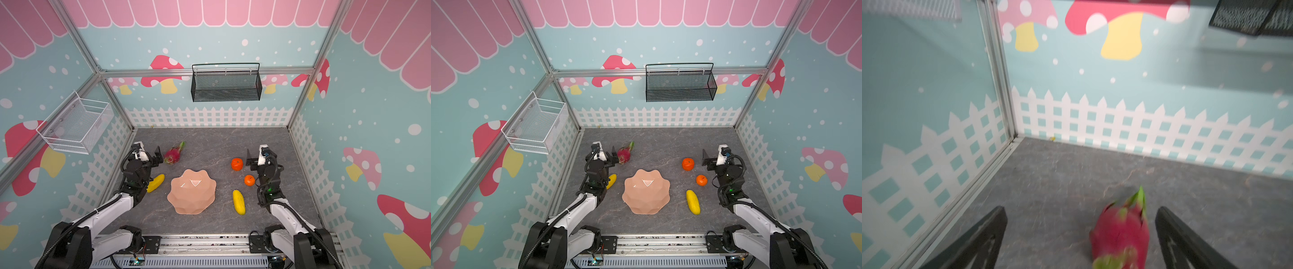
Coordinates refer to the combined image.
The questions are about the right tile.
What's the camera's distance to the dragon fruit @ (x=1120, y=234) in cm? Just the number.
21.8
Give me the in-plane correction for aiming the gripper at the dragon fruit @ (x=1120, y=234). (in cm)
6.0 right, 13.7 down
